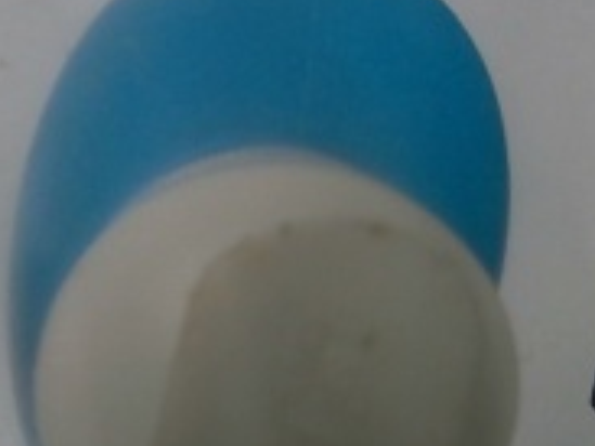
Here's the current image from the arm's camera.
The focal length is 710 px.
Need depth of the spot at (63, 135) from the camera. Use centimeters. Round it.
22 cm
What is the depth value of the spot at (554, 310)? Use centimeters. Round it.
26 cm
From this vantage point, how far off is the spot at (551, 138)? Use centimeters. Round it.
24 cm
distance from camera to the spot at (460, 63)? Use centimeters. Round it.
23 cm
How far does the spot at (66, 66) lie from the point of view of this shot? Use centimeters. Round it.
22 cm
